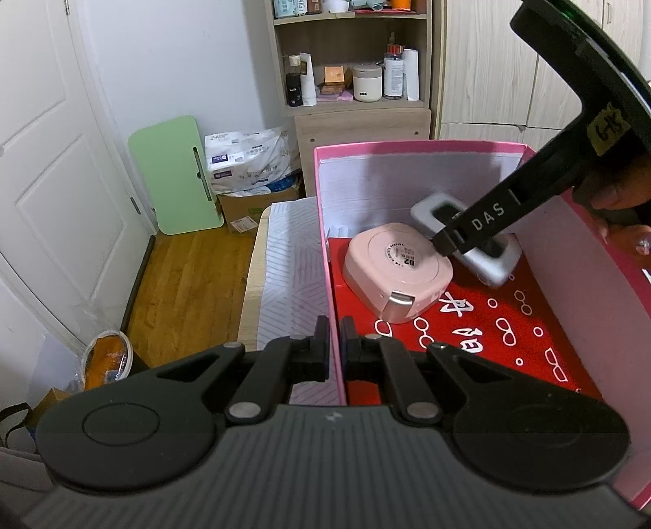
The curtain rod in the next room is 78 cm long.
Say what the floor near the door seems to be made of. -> Wood or wood-look laminate.
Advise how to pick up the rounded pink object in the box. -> Grip it gently by its sides.
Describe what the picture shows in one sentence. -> A black gripper is in front of an open pink-edged box holding a rounded pink object and a white and grey object on a red patterned surface, while a hand holds a black handheld device over it in a room with a door, shelves and cabinets.
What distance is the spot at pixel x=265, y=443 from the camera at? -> 4.8 centimetres
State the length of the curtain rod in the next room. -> 78 cm
